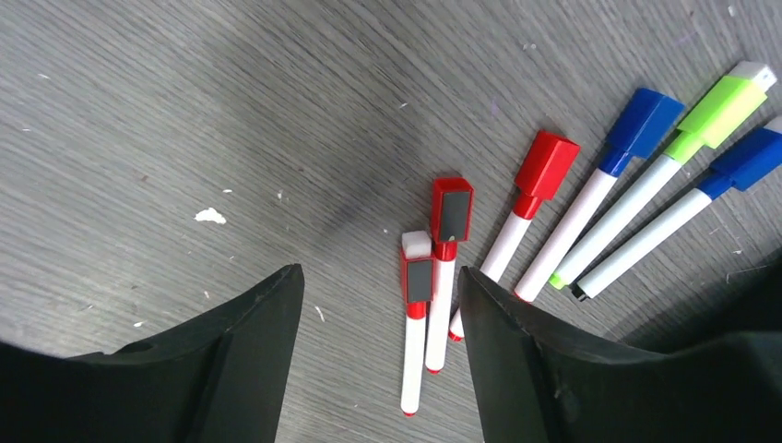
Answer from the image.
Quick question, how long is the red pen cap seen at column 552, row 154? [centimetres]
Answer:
3.4 cm.
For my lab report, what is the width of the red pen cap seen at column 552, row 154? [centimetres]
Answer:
1.6 cm.
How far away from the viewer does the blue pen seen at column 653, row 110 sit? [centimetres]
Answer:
14.4 cm.
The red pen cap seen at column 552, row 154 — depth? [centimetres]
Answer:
14.7 cm.
